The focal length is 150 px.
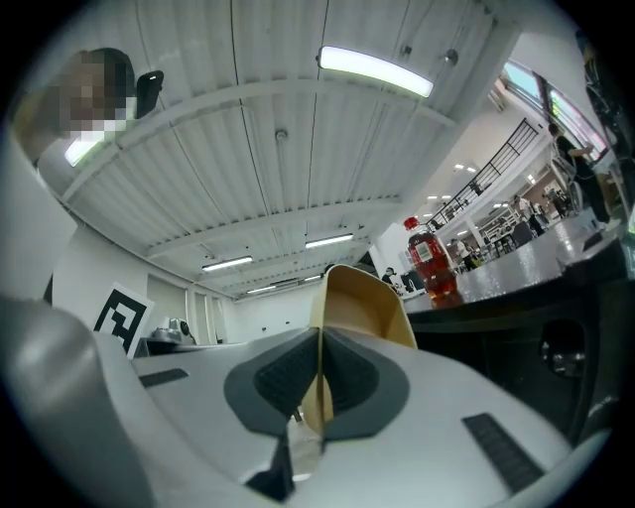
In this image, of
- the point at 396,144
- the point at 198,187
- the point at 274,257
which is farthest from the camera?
the point at 274,257

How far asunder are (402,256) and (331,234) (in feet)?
7.229

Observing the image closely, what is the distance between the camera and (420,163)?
87.36 inches

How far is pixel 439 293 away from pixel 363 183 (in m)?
2.625

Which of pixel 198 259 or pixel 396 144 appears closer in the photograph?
pixel 396 144

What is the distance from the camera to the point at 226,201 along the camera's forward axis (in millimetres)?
1915

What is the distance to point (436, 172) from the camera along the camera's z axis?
80.05 inches

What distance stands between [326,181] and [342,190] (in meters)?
0.412

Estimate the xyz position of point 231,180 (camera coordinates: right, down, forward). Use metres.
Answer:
(-1.143, -0.944, 1.647)

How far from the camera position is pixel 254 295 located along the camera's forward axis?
521.0cm

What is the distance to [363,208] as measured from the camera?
2.921 m

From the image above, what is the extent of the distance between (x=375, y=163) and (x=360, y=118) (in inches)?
31.98

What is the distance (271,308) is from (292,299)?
0.835 m

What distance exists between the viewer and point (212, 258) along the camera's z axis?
2988 millimetres

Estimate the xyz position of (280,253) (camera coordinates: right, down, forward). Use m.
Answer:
(-1.078, 0.001, 3.915)

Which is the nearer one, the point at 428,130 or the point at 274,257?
the point at 428,130

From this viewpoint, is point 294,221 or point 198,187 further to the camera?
point 294,221

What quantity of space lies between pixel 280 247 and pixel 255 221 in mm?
1247

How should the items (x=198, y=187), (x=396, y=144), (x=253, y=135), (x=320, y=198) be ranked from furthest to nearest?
(x=320, y=198) > (x=396, y=144) > (x=198, y=187) > (x=253, y=135)

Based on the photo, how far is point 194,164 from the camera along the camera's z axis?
125.0 centimetres

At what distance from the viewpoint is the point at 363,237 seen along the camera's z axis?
462.3cm

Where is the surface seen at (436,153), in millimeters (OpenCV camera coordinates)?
(1929, -1679, 1856)

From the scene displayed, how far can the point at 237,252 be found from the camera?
3.165 meters
